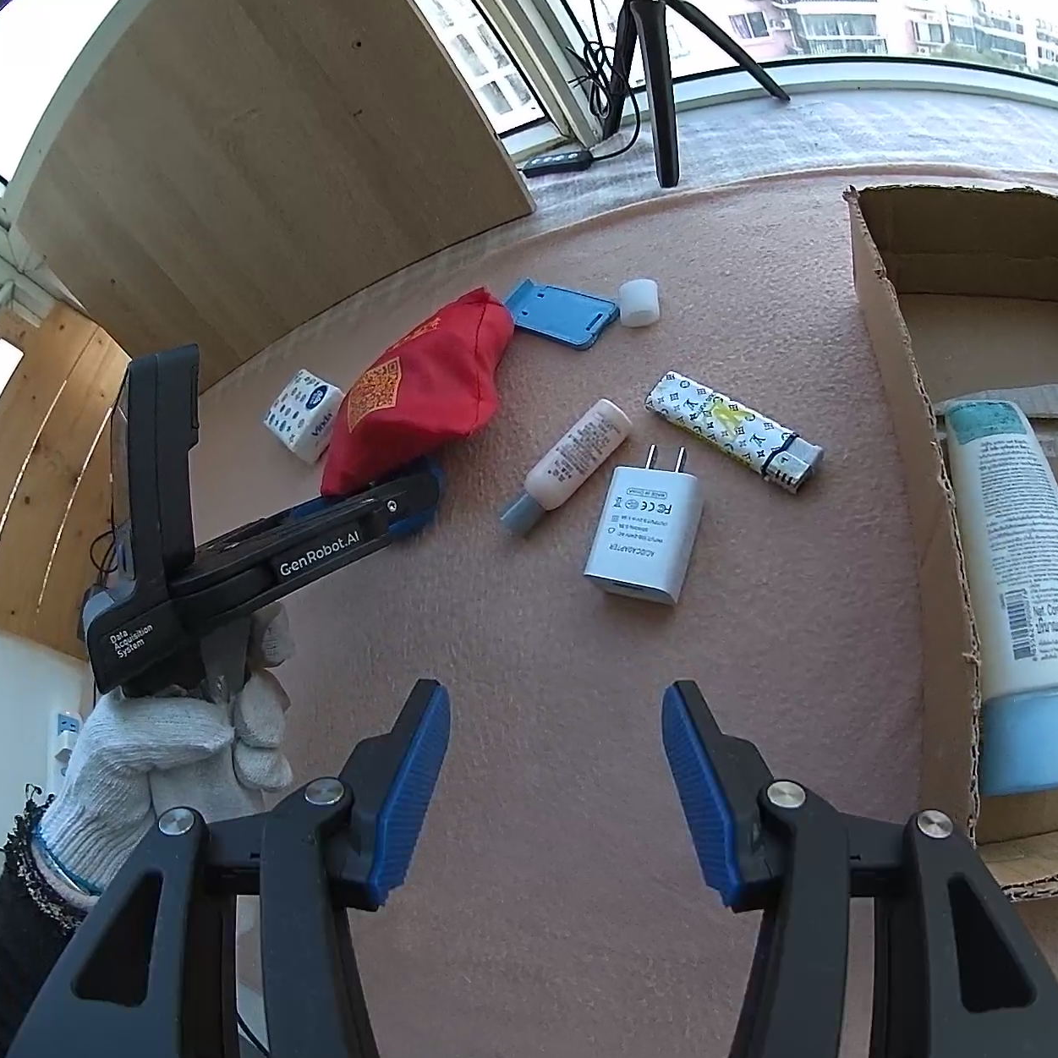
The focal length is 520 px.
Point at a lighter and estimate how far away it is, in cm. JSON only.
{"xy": [727, 427], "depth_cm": 20.4}
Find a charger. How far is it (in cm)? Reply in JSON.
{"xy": [644, 534], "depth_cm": 19.0}
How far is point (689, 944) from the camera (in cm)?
14.6
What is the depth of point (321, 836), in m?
0.066
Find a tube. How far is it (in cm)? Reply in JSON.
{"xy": [571, 463], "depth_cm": 22.3}
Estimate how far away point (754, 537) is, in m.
0.194
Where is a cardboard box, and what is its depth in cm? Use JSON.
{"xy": [914, 394], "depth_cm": 12.6}
